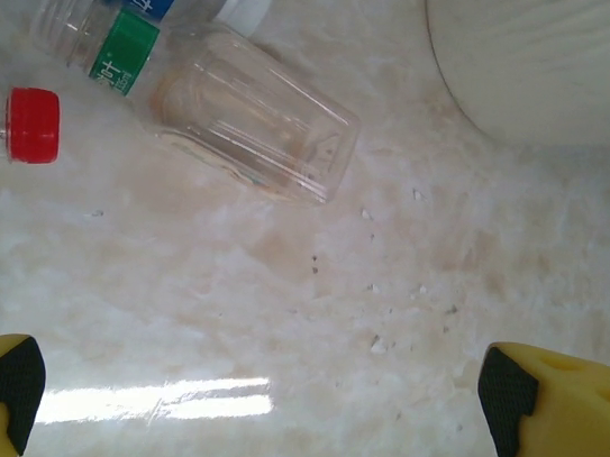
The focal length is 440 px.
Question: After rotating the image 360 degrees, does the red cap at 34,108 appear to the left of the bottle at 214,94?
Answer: yes

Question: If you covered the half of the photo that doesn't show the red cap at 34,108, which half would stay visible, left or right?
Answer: left

